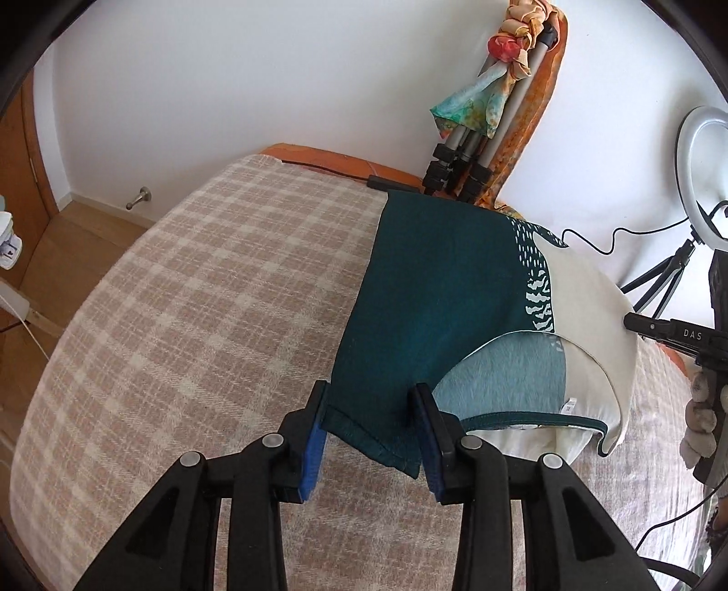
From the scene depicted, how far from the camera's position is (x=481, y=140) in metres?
0.267

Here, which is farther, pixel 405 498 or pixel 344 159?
pixel 344 159

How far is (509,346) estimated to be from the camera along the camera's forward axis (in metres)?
0.158

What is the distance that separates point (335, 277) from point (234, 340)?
95 mm

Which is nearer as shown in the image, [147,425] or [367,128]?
[147,425]

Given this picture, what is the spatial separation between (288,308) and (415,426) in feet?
0.426

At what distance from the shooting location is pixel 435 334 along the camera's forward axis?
13.9cm

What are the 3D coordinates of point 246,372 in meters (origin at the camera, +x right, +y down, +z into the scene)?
(-0.076, 0.037, 0.163)

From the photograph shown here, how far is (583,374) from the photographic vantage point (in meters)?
0.162

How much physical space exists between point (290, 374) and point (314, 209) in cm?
17.9

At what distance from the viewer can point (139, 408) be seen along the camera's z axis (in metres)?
0.127

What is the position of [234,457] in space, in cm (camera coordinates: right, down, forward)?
(-4.2, 4.5, 7.3)

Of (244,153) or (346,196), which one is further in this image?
(244,153)

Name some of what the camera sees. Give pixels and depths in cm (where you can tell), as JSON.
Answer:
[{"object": "beige plaid blanket", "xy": [204, 296], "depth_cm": 18.7}, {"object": "label", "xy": [568, 407], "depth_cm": 14.6}, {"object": "colourful scarf", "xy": [492, 91], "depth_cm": 20.5}, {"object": "ring light", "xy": [705, 167]}]

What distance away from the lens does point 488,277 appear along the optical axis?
0.564ft

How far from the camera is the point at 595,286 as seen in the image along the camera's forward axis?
0.220m

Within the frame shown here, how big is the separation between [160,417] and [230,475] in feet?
0.364

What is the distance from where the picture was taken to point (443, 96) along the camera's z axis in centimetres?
27.4
